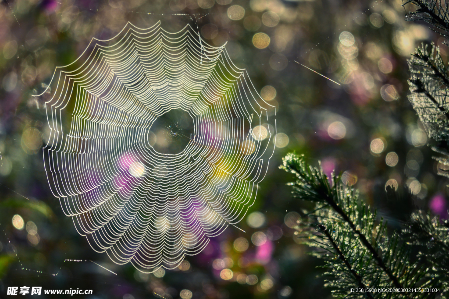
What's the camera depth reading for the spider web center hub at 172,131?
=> Depth: 14 inches.
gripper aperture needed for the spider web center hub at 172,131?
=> 2 inches wide.
